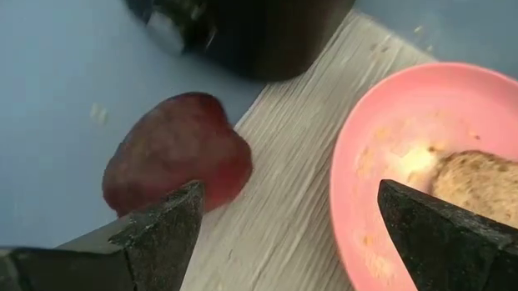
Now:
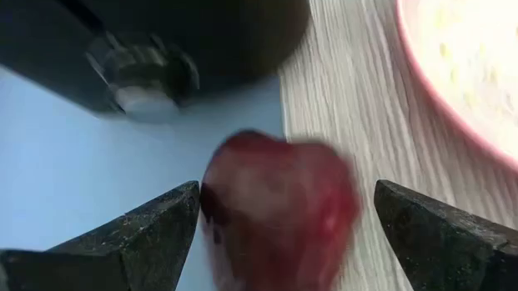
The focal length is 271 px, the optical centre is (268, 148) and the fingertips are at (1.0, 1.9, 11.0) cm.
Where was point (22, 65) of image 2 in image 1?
out of view
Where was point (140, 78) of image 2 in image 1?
[175, 16]
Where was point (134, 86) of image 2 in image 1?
[168, 18]
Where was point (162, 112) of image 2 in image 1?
[169, 46]
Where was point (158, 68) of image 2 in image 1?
[188, 19]
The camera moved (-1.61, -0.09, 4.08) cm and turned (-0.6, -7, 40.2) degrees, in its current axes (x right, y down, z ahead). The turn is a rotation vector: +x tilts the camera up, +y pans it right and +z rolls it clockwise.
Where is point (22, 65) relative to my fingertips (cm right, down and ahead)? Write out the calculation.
Same point in image 1: out of view, so can't triangulate
Depth by eye ≈ 10.8 cm
Right of the camera = (x - centre x) * depth / focal length = (22 - 268) * 10.8 / 271 = -9.8 cm
Down from the camera = (y - centre y) * depth / focal length = (65 - 148) * 10.8 / 271 = -3.3 cm
Offset = (right, down, depth) - fingertips = (-9.8, -3.3, 10.8) - (1.0, 1.9, 11.0) = (-10.8, -5.2, -0.2) cm
Between the fingers? no
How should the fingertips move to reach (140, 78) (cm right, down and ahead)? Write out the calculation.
Same point in image 1: (175, 16)
Lens distortion: small
Corrected for the turn = (175, 16) rotated by (0.6, 7, -40.2) degrees = (148, 96)
Shift in y = 96 - 78 = 18 px
Pixels from centre = 96 - 148 = -52 px
Depth = (focal length * move down - pixels from centre * move ahead) / shift = (271 * (-0.09) - (-52) * 4.08) / 18 = (-24.39 - (-212.16)) / 18 = 187.77 / 18 = 10.4 cm
Right of the camera = (x - centre x) * depth / focal length = (140 - 268) * 10.4 / 271 = -4.9 cm
Down from the camera = (y - centre y) * depth / focal length = (78 - 148) * 10.4 / 271 = -2.7 cm
Offset = (right, down, depth) - fingertips = (-4.9, -2.7, 10.4) - (1.0, 1.9, 11.0) = (-5.9, -4.6, -0.6) cm
Between the fingers? no
